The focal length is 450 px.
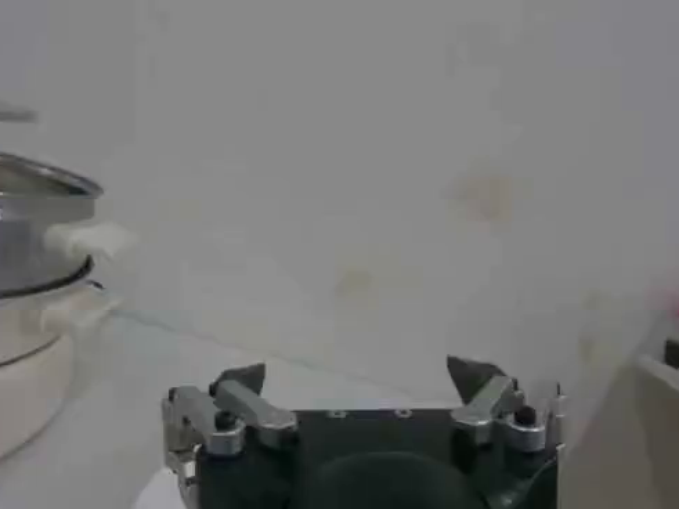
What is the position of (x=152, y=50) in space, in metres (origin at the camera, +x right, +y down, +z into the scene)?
(-0.262, -0.286, 0.631)

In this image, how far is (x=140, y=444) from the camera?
42.5 cm

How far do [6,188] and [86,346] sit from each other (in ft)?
0.710

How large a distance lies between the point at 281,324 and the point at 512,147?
42.7 cm

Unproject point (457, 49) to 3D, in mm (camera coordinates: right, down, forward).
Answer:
(161, -282, 621)

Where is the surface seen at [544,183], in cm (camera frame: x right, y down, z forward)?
(29.5, -10.2, 65.1)

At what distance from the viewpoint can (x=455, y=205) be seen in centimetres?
65.8

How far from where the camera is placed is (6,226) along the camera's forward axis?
0.998 feet

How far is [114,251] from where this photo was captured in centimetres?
35.5

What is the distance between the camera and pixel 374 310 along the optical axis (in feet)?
2.256

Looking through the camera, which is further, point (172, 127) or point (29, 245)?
point (172, 127)

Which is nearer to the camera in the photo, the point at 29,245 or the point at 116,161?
the point at 29,245

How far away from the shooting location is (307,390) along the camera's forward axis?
2.031 feet

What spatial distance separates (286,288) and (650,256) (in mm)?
547

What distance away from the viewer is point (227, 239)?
673 mm

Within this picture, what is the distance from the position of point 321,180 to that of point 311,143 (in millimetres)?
54

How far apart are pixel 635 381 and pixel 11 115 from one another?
3.382 ft

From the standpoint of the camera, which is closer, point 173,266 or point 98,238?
point 98,238

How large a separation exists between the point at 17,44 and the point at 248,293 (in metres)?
0.484

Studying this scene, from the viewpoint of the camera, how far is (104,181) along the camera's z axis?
0.669 metres

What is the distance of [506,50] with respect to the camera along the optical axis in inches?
24.42
